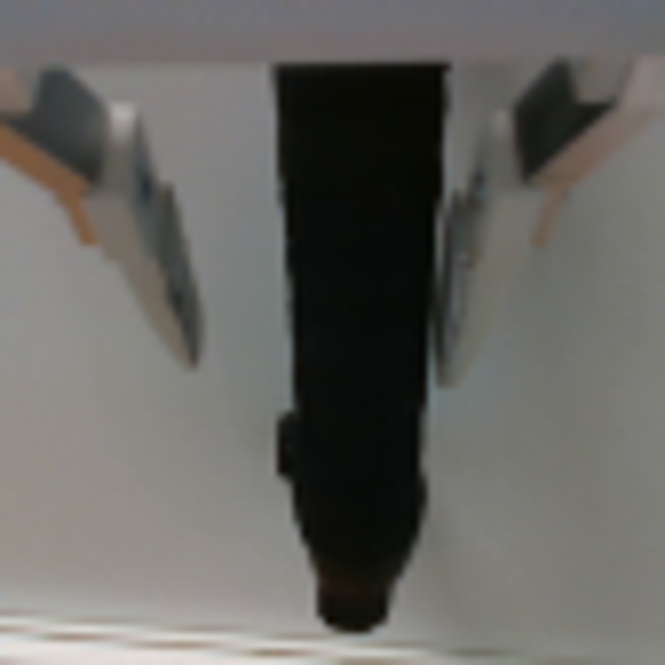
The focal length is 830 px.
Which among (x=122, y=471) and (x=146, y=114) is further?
(x=122, y=471)

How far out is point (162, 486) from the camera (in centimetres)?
29.8

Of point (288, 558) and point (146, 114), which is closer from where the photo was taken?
point (146, 114)

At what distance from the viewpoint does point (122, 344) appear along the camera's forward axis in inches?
10.58

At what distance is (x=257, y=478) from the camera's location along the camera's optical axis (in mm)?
292

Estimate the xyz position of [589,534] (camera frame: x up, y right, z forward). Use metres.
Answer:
(-0.072, 0.089, 0.299)

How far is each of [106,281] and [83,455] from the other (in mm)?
70

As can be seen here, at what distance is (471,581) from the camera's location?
1.024ft

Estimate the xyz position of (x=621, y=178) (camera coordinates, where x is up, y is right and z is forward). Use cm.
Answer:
(4.4, 7.9, 23.5)

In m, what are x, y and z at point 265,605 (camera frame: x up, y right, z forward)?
(-0.106, -0.029, 0.324)

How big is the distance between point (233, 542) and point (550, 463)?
118mm

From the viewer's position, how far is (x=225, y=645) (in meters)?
0.334

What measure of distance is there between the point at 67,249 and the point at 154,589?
14.4 centimetres

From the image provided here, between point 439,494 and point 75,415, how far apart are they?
0.128m

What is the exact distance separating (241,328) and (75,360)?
0.057m

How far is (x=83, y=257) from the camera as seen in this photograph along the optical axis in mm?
255

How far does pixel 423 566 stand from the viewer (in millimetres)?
309

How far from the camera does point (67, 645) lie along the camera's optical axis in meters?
0.325

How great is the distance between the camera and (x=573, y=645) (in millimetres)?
327

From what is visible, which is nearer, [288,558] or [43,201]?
[43,201]

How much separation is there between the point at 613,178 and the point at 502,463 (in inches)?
4.08
